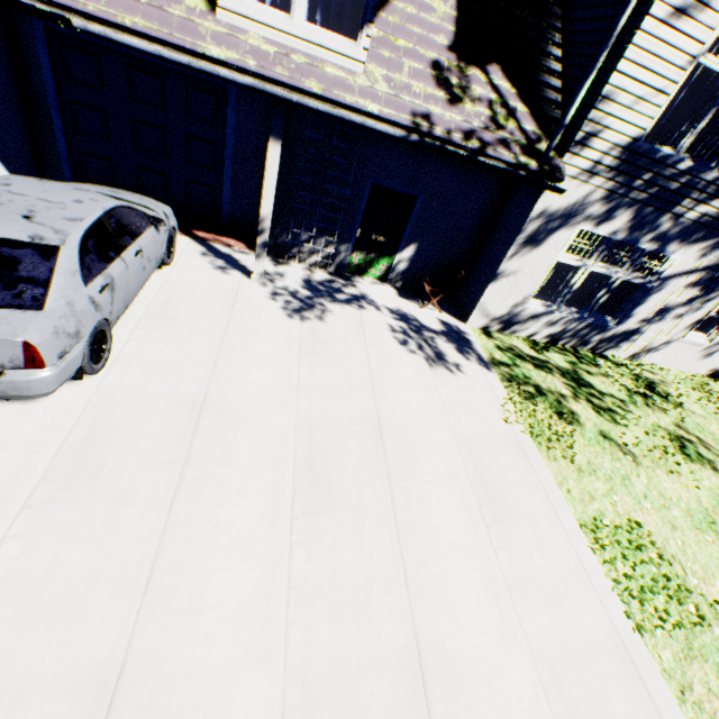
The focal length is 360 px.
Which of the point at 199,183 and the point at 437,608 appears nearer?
the point at 437,608

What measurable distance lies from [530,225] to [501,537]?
5.82 m

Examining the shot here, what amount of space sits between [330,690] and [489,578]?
2.09m

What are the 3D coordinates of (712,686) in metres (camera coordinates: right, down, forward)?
(3.92, 3.63, 3.98)

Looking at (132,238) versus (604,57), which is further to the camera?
(604,57)

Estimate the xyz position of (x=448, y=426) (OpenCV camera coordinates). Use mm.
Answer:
(1457, 1090, 5863)

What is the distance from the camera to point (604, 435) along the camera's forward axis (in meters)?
6.98

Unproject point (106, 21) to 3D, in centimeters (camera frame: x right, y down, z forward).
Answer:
(-324, -432, 460)

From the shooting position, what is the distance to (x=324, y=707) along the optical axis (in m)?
2.94

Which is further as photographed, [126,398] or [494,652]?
[126,398]

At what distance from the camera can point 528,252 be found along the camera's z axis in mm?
7570

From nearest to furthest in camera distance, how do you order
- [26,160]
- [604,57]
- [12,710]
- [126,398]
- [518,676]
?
1. [12,710]
2. [518,676]
3. [126,398]
4. [604,57]
5. [26,160]

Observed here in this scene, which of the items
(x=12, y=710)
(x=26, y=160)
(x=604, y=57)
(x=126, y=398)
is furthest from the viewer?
(x=26, y=160)

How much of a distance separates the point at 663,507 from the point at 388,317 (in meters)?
5.87

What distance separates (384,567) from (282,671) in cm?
132

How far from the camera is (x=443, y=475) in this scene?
507 centimetres

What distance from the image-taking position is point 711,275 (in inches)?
332

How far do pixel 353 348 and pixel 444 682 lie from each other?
186 inches

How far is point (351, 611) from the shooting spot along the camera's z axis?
138 inches

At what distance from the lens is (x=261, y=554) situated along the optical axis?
3.64m

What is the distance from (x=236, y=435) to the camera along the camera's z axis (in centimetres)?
459

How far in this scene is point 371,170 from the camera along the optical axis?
291 inches

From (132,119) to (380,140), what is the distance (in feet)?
17.2
